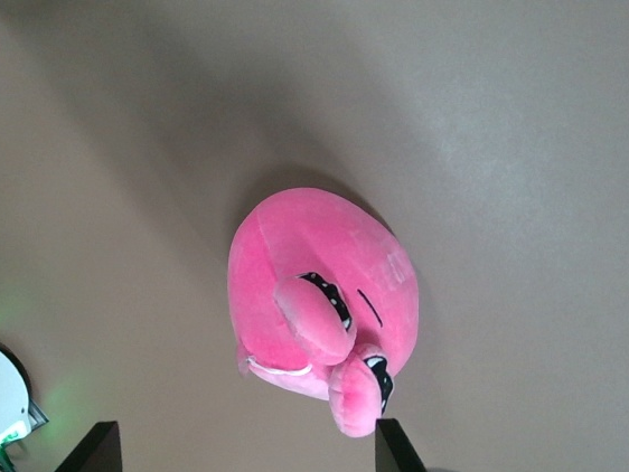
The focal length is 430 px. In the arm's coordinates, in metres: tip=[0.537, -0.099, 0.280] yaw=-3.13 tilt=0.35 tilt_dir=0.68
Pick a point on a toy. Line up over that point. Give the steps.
Toy: at (319, 303)
Going straight down, the gripper lands at: (298, 326)
Offset right in the image ≈ 0.010 m
Offset up in the image ≈ 0.010 m
Image right, in the arm's axes = (cos(yaw), sin(yaw)) = (cos(-3.13), sin(-3.13)) = (-1.000, -0.012)
Image up, in the arm's axes = (-sin(yaw), cos(yaw)) = (0.012, -1.000)
Move = offset right · image right + offset up · image up = 0.010 · (-1.000, -0.012) + 0.010 · (0.012, -1.000) = (-0.010, -0.010) m
Goal = tip + move = (0.537, -0.099) + (-0.010, -0.010) = (0.527, -0.109) m
Length of the move = √((-0.010)² + (-0.010)²) = 0.014 m
Lined up before moving (within 0.02 m)? 0.014 < 0.02, so yes
